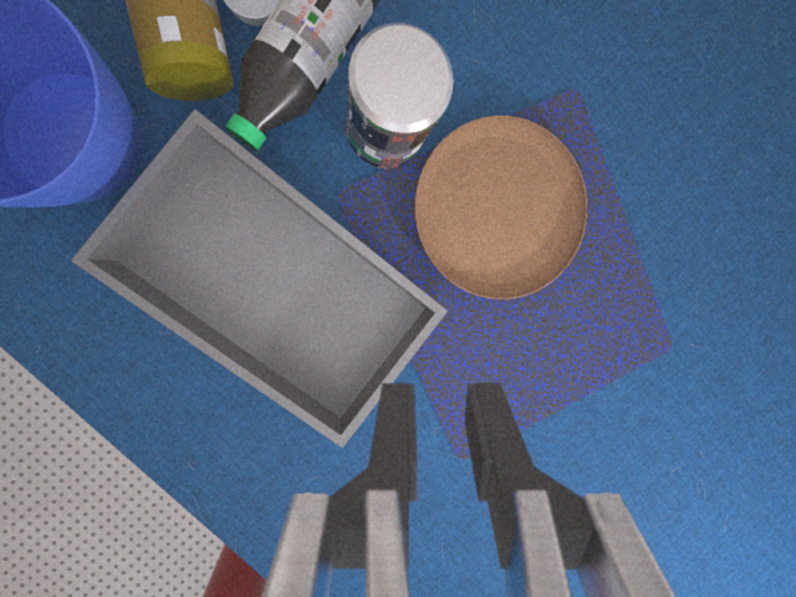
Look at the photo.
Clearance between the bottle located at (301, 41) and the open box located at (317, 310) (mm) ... 5 millimeters
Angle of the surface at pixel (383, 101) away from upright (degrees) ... 90 degrees
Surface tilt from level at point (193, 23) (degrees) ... 33 degrees
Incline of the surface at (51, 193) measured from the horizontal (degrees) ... 86 degrees
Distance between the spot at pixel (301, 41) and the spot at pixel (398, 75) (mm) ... 96 millimeters
